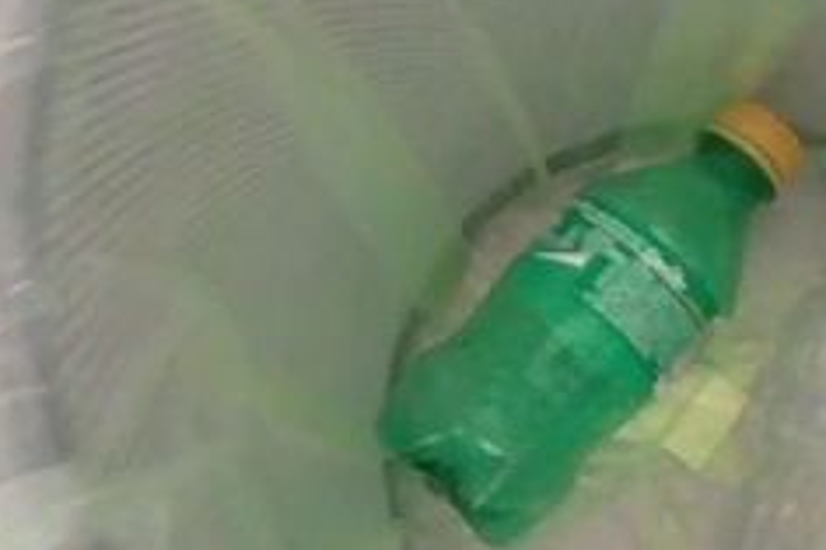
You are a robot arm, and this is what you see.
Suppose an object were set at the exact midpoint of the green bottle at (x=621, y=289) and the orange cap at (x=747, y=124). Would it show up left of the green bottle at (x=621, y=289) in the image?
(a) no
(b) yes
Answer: a
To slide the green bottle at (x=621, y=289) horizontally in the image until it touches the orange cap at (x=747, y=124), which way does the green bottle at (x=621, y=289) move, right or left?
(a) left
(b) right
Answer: b
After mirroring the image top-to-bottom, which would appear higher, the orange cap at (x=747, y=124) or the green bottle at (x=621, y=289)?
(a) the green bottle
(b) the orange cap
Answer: a
